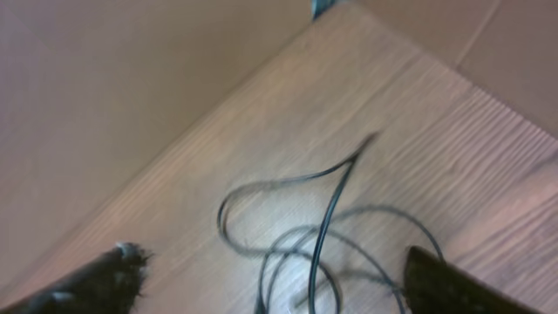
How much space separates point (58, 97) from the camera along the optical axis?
0.983ft

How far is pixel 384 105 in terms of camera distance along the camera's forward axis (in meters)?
0.410

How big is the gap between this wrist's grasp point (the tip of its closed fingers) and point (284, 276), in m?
0.303

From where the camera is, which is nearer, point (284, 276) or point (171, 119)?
point (284, 276)

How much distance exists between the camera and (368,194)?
14.89 inches

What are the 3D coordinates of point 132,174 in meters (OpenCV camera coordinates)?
(-0.235, 0.031, 0.458)

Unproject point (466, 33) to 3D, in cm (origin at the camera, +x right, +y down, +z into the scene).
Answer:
(23.7, -15.2, 34.8)

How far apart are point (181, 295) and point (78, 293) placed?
379 mm

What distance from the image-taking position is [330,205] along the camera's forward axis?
0.385 metres

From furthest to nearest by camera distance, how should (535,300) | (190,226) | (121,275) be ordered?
(190,226) > (535,300) > (121,275)

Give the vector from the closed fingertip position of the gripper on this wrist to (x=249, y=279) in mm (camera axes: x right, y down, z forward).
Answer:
(-36, 132, 285)

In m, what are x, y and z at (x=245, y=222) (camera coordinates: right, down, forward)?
(-0.044, 0.096, 0.404)

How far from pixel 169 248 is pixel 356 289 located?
0.881 ft

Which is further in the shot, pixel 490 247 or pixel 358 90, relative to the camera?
pixel 358 90

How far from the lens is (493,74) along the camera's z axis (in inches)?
14.12

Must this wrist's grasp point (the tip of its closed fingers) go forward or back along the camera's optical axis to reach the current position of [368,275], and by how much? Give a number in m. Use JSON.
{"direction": "forward", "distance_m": 0.254}

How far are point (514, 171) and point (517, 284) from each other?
13.2cm

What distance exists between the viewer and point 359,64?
439 millimetres

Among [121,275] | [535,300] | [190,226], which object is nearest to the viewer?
[121,275]

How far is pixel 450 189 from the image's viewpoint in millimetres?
357

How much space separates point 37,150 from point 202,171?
20.4 centimetres

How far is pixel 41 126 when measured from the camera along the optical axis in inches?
12.16

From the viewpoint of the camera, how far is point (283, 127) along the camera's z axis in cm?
43.6

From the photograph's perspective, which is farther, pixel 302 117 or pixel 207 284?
pixel 302 117

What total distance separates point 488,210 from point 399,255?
0.120 meters

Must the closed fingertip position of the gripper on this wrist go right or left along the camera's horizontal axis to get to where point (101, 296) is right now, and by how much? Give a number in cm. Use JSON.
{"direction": "left", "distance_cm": 4.5}

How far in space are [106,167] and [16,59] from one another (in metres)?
0.190
